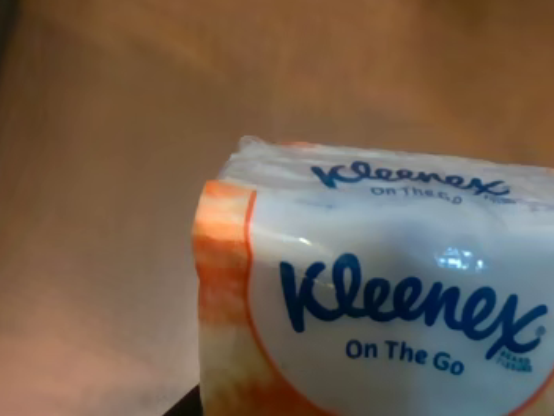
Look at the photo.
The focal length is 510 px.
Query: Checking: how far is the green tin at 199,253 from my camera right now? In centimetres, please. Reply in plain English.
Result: I don't see any green tin in this image.
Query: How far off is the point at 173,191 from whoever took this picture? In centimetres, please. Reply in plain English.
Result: The point at 173,191 appears at a camera distance of 31.1 cm.
